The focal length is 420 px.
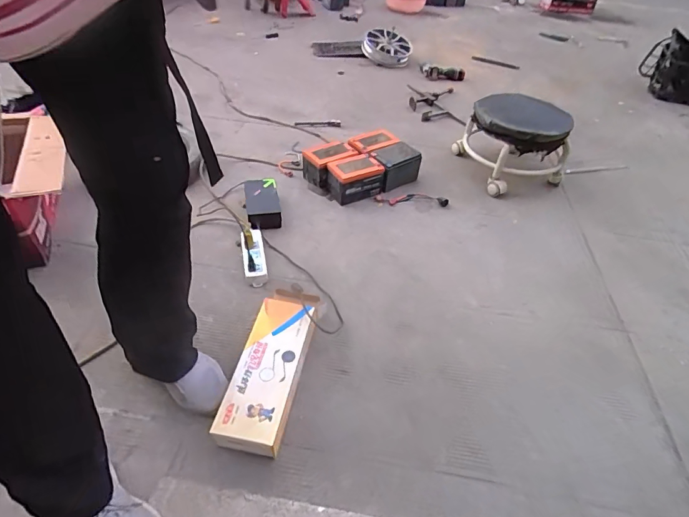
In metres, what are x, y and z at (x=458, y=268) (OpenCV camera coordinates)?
(0.299, 0.027, 1.102)

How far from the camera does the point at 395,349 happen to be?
0.933 metres

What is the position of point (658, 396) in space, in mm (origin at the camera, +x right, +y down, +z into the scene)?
(641, 282, 856)

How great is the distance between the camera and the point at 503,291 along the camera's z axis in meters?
1.045

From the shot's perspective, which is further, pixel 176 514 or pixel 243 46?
pixel 243 46

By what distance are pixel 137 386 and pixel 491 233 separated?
976 millimetres

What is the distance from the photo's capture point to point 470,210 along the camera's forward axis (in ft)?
4.265

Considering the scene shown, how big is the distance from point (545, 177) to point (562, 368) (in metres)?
0.680

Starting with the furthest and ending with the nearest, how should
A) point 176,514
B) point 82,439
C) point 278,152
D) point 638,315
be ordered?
point 278,152
point 638,315
point 176,514
point 82,439

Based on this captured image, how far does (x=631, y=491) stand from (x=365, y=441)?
47.2 cm

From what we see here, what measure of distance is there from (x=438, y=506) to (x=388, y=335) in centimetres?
36.1

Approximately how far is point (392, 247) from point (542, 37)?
201.6 cm

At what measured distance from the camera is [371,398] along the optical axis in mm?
846

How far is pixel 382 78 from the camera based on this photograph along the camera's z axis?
1951mm

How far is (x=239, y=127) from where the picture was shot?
59.24 inches

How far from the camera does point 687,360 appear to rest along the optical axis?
36.18 inches

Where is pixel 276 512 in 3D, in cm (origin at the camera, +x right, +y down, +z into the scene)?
(-10.7, 40.0, 65.9)

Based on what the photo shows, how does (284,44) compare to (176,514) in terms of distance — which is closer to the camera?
(176,514)

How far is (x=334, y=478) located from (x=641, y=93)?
2022 mm

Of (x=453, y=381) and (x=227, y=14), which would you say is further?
(x=227, y=14)

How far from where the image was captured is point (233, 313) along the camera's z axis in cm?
93.3

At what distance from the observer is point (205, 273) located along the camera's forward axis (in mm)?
1009

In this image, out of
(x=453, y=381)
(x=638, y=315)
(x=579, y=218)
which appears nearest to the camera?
(x=453, y=381)
